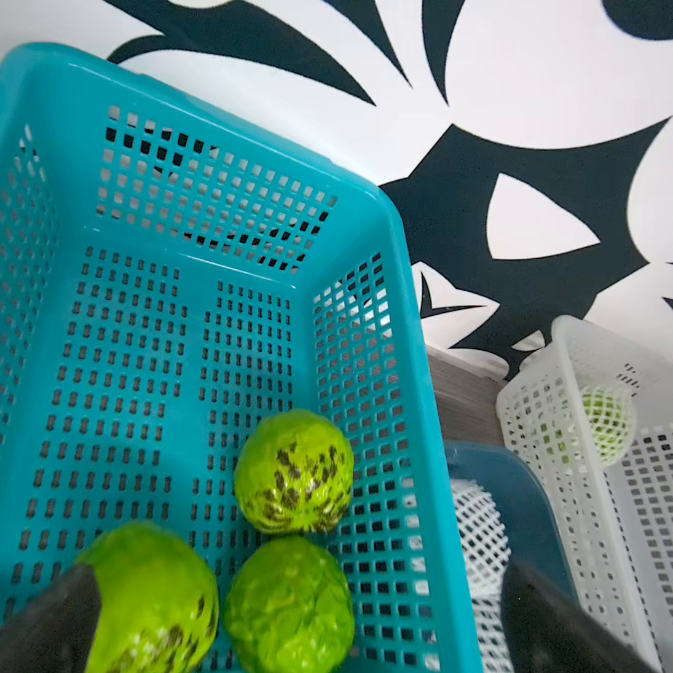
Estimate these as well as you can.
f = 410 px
[INFO] nearest to gripper (the teal basket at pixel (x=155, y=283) | the bare custard apple at pixel (x=294, y=472)): The bare custard apple.
